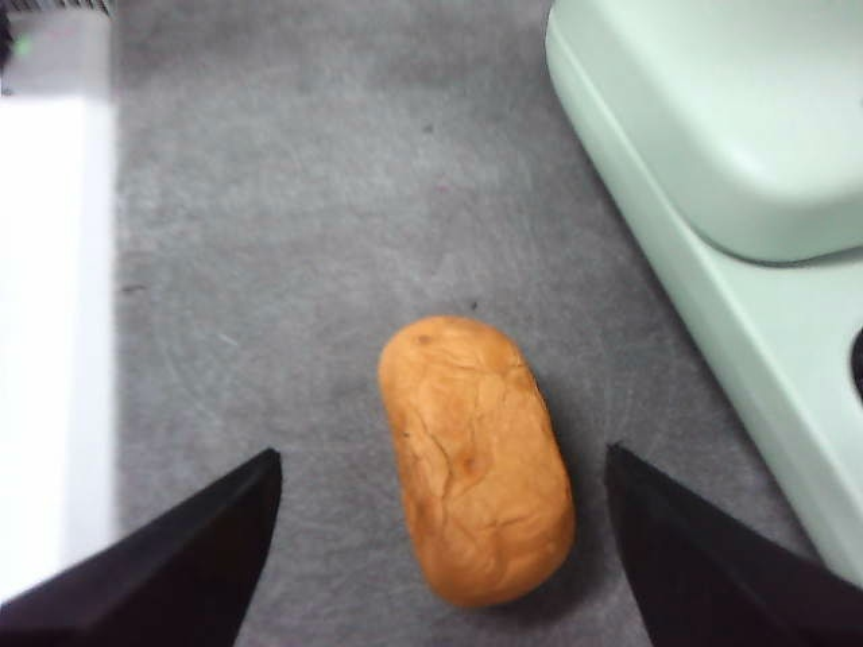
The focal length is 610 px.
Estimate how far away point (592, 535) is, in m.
0.203
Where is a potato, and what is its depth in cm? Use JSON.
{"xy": [487, 498], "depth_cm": 16.4}
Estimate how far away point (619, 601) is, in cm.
19.2
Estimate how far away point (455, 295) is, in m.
0.253
